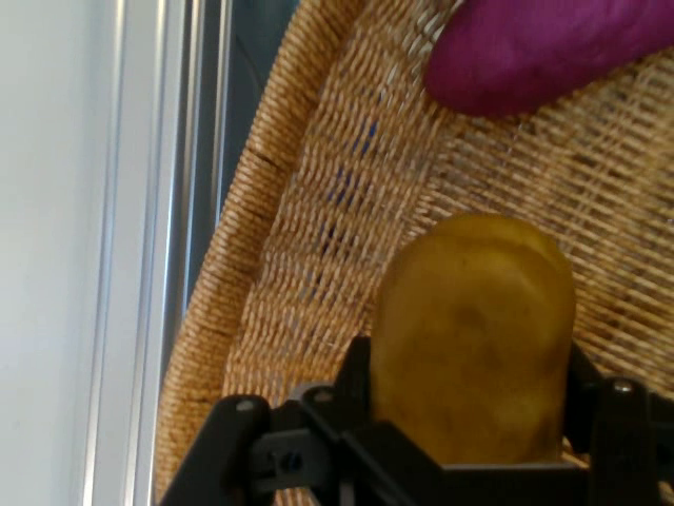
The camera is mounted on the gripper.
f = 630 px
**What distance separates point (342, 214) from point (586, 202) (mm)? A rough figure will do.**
approx. 94 mm

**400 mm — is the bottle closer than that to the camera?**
The camera can't see the bottle from here.

